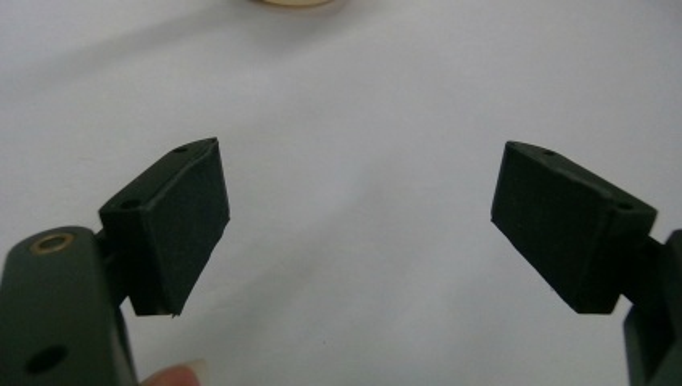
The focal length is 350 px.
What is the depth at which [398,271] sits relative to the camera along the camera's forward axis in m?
0.153

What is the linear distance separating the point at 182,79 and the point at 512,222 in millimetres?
175

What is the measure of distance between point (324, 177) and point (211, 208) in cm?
8.3

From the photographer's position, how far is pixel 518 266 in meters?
0.163

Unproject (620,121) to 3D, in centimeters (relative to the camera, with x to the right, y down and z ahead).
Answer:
(17.8, -4.6, 22.0)

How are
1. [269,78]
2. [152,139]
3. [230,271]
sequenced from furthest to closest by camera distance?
[269,78]
[152,139]
[230,271]

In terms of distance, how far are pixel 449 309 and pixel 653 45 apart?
276 millimetres

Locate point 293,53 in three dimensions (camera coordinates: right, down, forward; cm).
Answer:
(-2.8, -8.4, 20.9)

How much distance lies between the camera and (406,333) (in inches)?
5.55

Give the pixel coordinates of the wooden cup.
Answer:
(293,4)

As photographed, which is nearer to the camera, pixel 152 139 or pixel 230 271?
pixel 230 271

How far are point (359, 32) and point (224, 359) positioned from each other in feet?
0.655

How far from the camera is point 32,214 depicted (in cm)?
14.3

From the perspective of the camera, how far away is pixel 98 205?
0.148 metres

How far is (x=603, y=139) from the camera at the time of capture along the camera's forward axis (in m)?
0.211

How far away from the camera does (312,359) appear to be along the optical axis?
0.431 feet

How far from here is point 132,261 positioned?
0.231 ft

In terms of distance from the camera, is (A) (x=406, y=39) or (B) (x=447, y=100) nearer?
(B) (x=447, y=100)

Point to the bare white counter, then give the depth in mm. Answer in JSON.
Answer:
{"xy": [362, 97], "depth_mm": 199}
